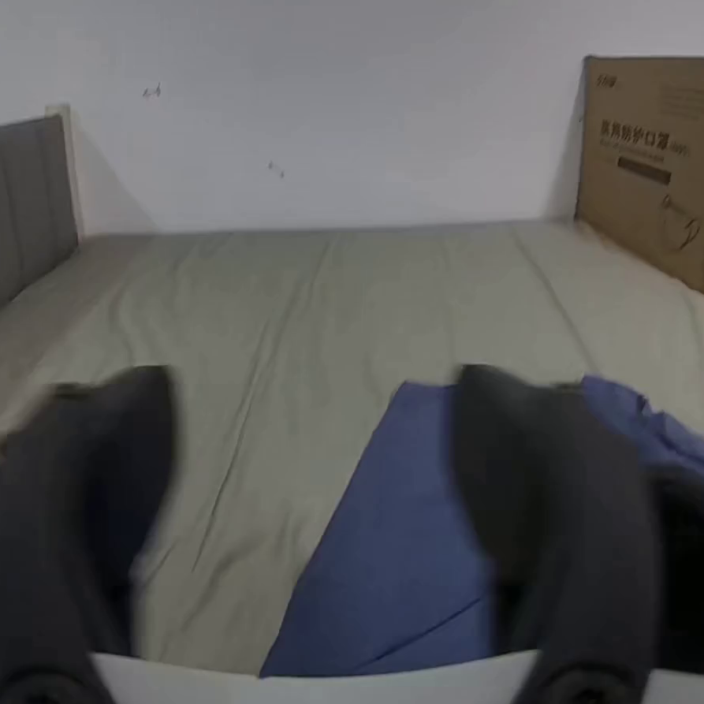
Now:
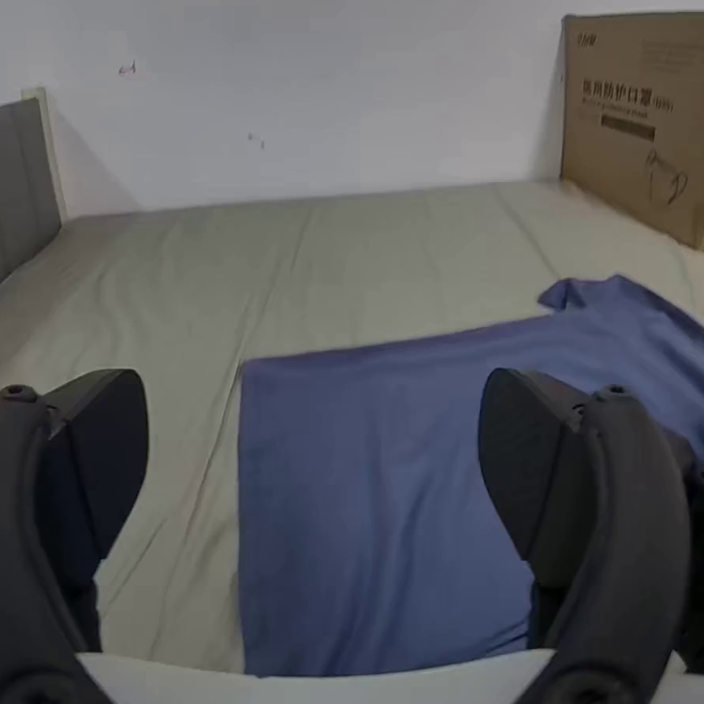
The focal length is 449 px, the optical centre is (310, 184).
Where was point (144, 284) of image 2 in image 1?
[160, 308]
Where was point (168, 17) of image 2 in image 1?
[195, 43]
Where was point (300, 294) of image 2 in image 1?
[315, 326]
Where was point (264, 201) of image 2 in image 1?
[281, 230]
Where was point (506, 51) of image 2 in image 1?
[526, 91]
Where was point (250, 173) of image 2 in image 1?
[268, 202]
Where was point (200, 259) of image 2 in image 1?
[217, 286]
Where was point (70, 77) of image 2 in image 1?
[95, 96]
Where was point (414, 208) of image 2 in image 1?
[429, 244]
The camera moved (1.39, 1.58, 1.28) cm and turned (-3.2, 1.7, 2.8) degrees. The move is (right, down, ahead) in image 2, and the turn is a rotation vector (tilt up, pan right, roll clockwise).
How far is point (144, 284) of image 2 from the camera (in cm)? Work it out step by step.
Same point in image 1: (160, 308)
Lens distortion: too large to triangulate
Estimated depth ≈ 76.6 cm
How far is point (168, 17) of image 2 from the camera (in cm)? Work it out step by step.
Same point in image 1: (195, 43)
Lens distortion: too large to triangulate
Estimated depth ≈ 107.6 cm
